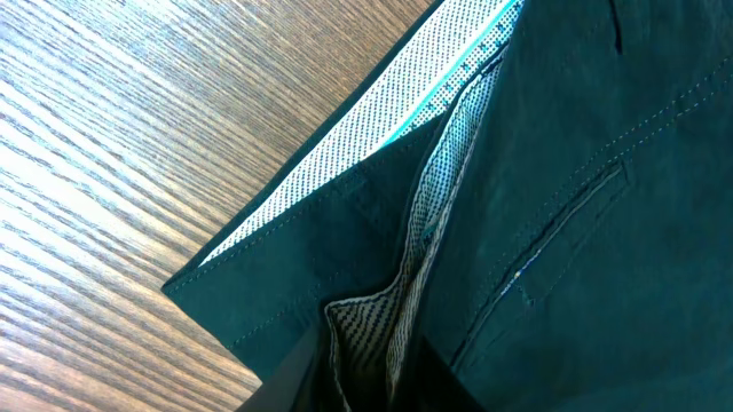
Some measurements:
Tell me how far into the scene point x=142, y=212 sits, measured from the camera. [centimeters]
13.5 cm
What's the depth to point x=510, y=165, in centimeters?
16.0 cm
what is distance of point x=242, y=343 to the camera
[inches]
6.2 in
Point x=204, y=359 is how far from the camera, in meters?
0.159 m
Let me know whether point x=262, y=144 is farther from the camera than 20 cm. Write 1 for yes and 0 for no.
0
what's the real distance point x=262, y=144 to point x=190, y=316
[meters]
0.077 m
